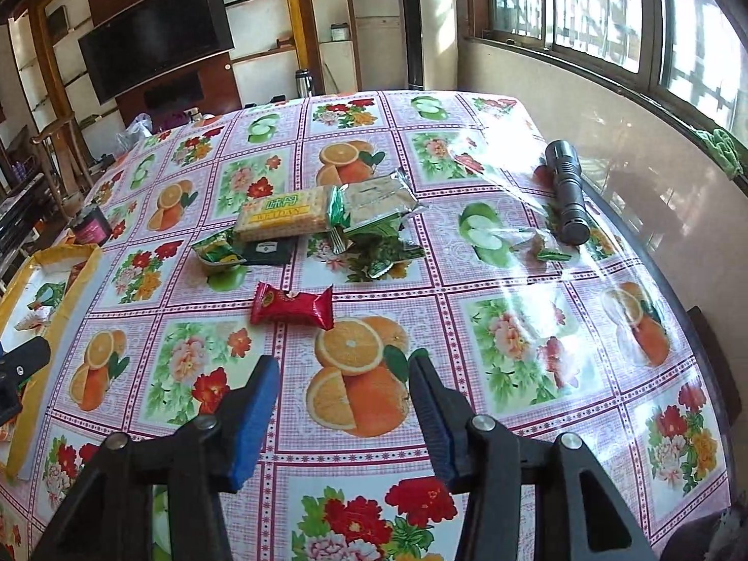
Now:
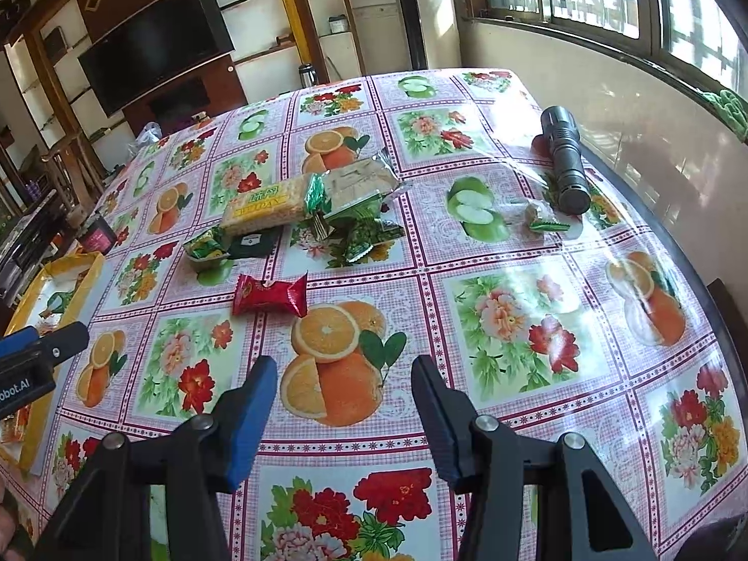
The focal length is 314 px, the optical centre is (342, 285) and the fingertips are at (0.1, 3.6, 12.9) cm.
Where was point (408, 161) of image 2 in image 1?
[423, 182]
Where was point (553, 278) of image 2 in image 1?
[555, 304]
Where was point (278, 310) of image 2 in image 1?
[300, 321]
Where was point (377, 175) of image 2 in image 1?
[396, 194]
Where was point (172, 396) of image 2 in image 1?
[185, 404]
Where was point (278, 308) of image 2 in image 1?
[301, 319]
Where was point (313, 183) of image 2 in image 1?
[334, 196]
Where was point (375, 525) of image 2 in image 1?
[406, 528]
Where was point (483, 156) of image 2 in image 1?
[493, 184]
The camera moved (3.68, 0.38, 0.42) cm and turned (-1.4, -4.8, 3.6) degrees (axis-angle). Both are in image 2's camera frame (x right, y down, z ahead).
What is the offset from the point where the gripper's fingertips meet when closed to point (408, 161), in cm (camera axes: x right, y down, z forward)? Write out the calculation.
In image 1: (423, 182)
Lens distortion: small
Without the rotation = (423, 182) rotated by (1.4, 4.8, -3.6) degrees = (445, 165)
Disparity in x = 445 − 408 = 37 px
Pixels from centre = 445 − 342 = 103 px
Depth = (focal length × move right − pixels from centre × move ahead) ÷ disparity = (314 × 3.68 − 103 × 0.42) ÷ 37 = (1155.52 − 43.26) ÷ 37 = 1112.26 ÷ 37 = 30.1 cm
Right of the camera ≈ 7.0 cm
Down from the camera ≈ -12.8 cm
From the fingertips = (right, down, depth) − fingertips = (7.0, -12.8, 30.1) − (0.1, 3.6, 12.9) = (6.9, -16.4, 17.2) cm
Would the fingertips close on that exact spot? no
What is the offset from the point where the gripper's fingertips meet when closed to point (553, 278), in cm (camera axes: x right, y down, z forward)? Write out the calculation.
In image 1: (555, 304)
Lens distortion: too large to triangulate
Estimated depth ≈ 19.1 cm
Right of the camera ≈ 15.4 cm
Down from the camera ≈ -0.5 cm
From the fingertips = (right, down, depth) − fingertips = (15.4, -0.5, 19.1) − (0.1, 3.6, 12.9) = (15.3, -4.1, 6.2) cm
Would the fingertips close on that exact spot? no
